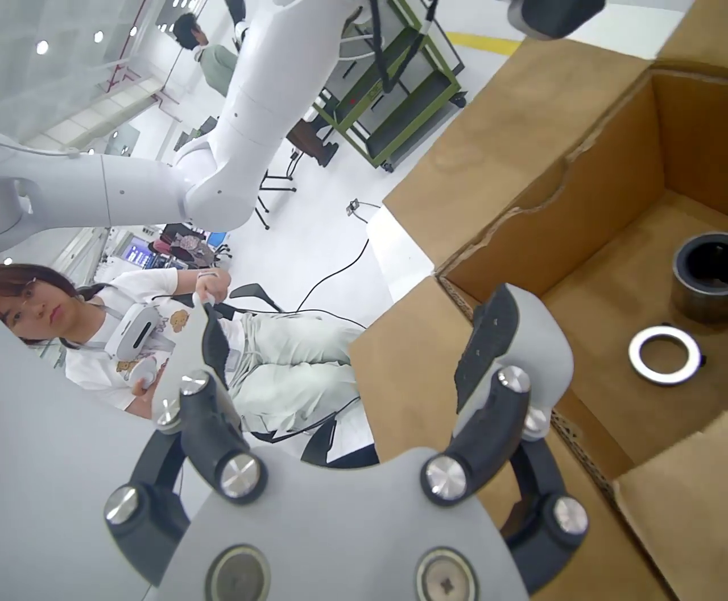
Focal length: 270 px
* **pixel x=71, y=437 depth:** 0.2 m
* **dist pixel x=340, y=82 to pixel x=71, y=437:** 1.9 m
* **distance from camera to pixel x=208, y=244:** 3.8 m
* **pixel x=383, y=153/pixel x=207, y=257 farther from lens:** pixel x=207, y=257
